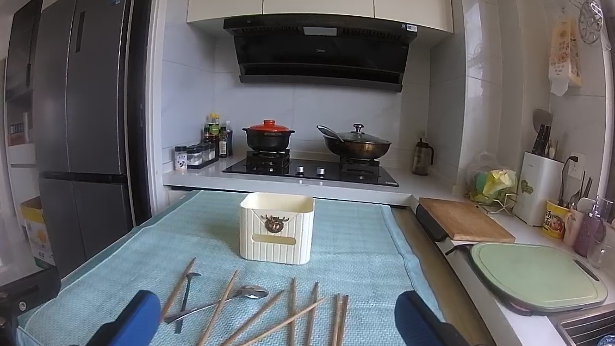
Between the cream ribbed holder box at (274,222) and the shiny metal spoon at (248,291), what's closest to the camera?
The shiny metal spoon is closer to the camera.

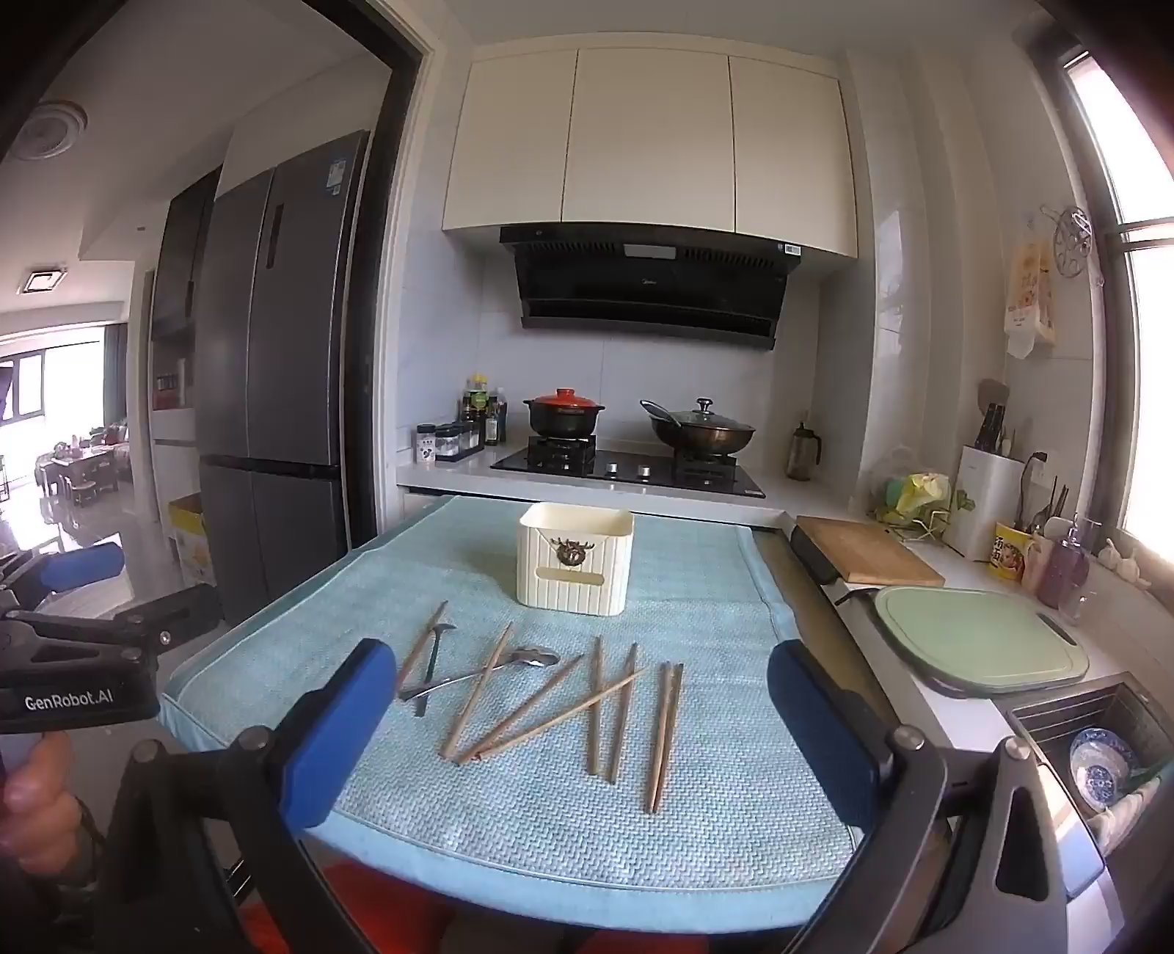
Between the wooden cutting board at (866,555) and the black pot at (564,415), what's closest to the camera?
The wooden cutting board is closer to the camera.

